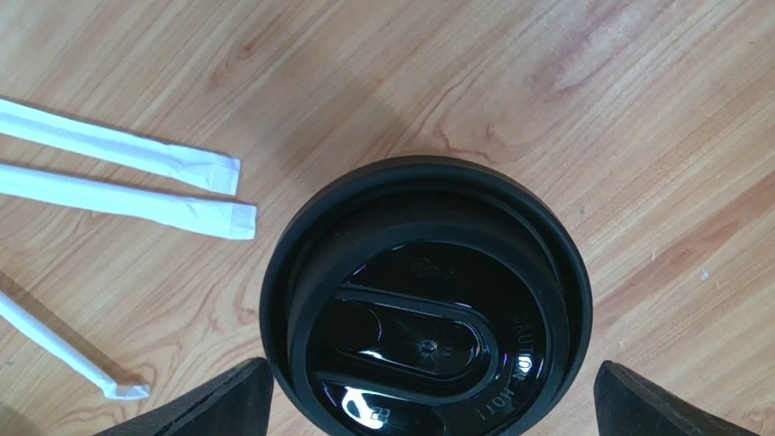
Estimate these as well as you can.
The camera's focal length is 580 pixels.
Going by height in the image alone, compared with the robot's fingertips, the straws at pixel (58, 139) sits higher.
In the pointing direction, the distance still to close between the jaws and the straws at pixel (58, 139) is 4.1 in.
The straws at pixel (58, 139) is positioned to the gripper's left.
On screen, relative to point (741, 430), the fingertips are higher.
